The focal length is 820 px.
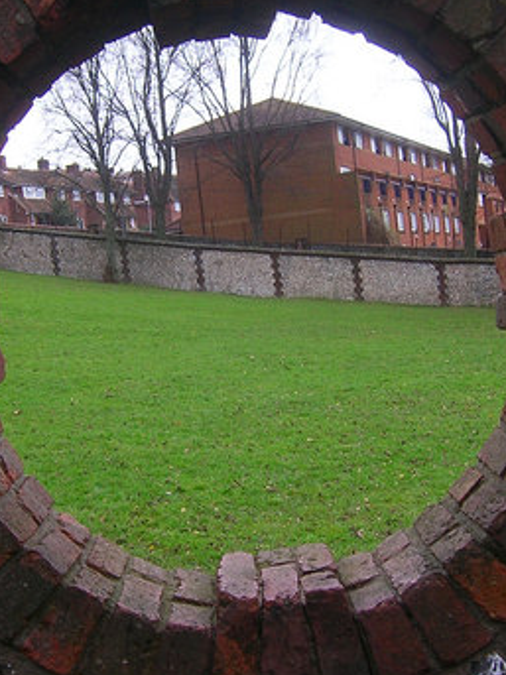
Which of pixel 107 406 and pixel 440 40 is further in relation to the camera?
pixel 107 406

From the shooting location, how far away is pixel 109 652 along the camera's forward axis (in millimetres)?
1792

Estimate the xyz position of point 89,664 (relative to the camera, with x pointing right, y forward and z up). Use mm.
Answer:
(-360, 1787, -721)

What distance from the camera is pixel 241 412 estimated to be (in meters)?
8.66

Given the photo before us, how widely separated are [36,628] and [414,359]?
1096cm

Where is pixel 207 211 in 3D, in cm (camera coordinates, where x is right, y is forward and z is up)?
(-249, 4513, 690)

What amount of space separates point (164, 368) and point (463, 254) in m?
17.0

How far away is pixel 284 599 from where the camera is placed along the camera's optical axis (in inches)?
71.9

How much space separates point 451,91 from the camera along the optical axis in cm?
202

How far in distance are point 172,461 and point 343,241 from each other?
36.0 meters

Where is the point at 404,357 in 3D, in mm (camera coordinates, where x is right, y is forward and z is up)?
(2330, 12627, -308)

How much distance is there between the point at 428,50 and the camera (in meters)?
1.95

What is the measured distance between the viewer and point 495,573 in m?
1.83

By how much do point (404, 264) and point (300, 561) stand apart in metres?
24.5

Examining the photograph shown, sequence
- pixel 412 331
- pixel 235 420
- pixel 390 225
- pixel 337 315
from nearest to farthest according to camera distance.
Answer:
pixel 235 420 < pixel 412 331 < pixel 337 315 < pixel 390 225

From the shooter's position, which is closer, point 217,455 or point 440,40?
point 440,40

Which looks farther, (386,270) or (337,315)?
(386,270)

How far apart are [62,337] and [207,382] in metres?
5.02

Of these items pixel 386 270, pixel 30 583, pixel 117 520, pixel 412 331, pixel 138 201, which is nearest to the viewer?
pixel 30 583

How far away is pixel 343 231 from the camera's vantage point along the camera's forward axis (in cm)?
4209

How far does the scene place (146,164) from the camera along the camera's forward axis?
36.4 metres

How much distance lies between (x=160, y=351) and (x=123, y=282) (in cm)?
1673

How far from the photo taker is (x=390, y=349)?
44.8 ft
